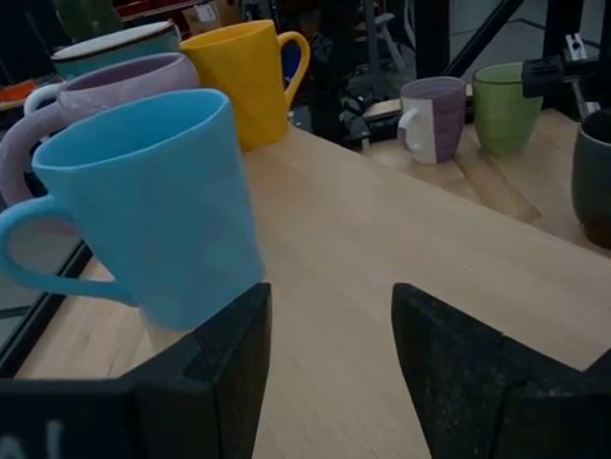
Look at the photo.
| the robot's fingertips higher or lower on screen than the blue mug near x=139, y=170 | lower |
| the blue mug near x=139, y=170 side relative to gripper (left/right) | left |
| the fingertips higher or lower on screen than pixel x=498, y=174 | lower |
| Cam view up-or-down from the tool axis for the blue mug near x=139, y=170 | up |
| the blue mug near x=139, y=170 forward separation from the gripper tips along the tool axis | 54 mm |
